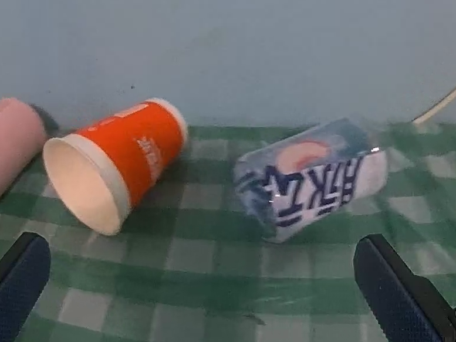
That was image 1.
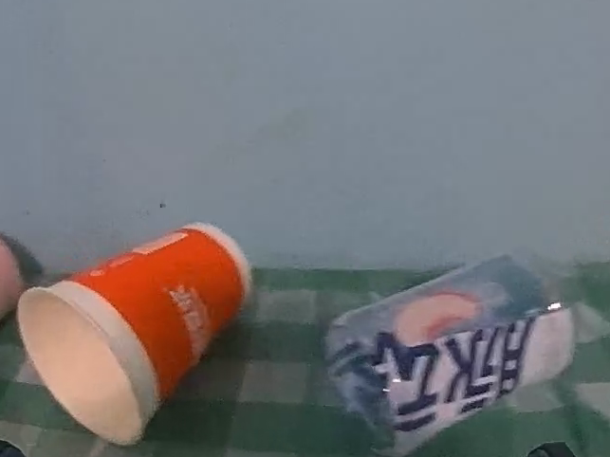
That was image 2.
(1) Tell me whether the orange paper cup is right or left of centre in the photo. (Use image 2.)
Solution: Left
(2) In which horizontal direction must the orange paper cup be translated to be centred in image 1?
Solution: Right
